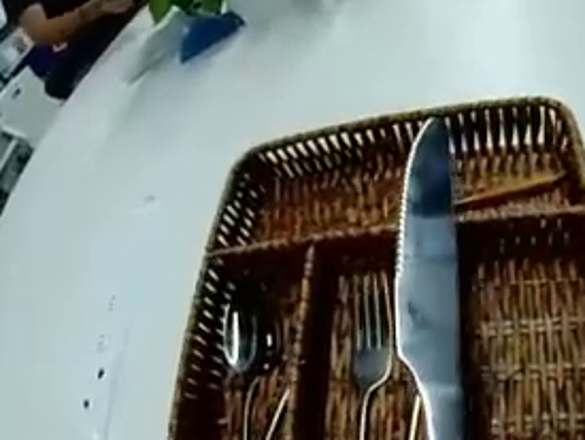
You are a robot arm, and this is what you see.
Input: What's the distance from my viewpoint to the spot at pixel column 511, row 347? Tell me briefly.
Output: Close to 8.7 inches.
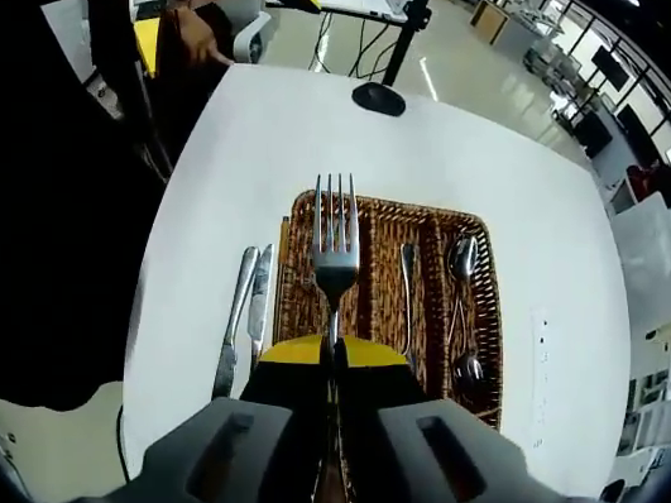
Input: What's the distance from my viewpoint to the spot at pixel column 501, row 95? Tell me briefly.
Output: Close to 92.9 inches.
